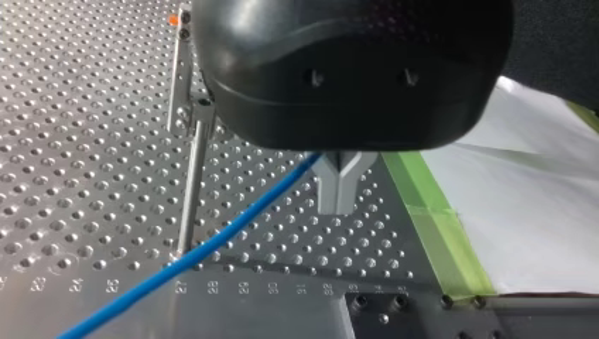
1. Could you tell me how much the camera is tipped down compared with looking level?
About 38°
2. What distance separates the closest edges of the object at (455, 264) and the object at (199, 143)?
About 0.193 m
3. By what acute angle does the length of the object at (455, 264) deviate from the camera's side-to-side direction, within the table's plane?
About 81°
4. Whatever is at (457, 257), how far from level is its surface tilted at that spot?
About 0°
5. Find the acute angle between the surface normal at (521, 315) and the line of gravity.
About 4°
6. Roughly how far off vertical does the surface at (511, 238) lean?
About 88°
